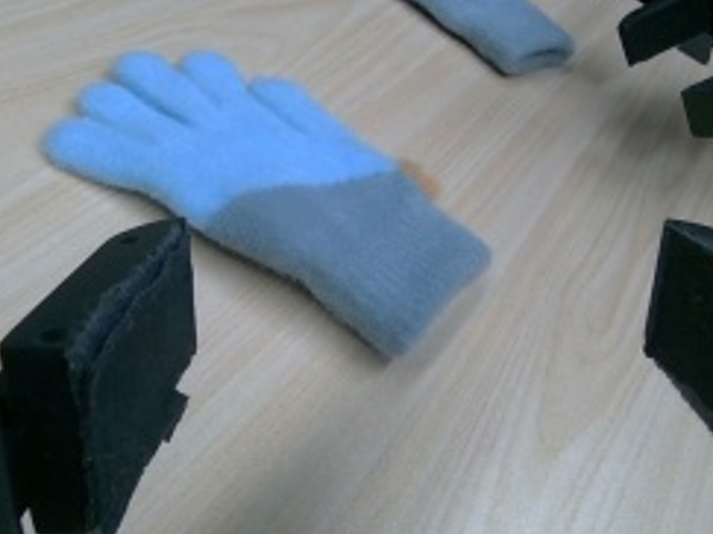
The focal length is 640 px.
Operator: Give the pixel coordinates of any gloves.
Robot: (x=259, y=195)
